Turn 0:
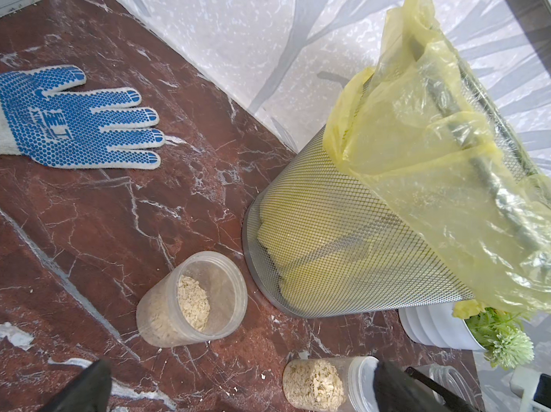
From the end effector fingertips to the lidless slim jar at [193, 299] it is seventeen centimetres.
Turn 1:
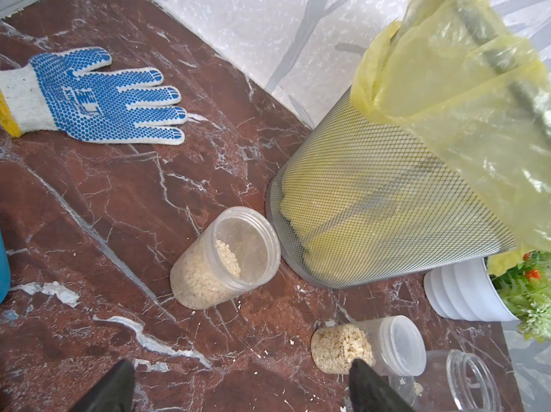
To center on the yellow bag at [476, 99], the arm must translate right.
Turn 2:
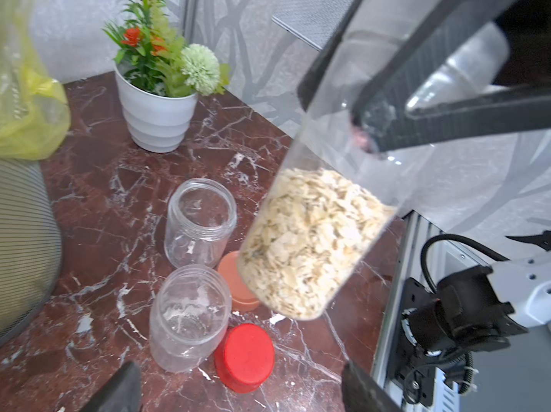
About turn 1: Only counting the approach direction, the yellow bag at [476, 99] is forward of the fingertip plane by eleven centimetres.
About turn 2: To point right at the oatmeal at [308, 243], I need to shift three centimetres to the right and three centimetres up.
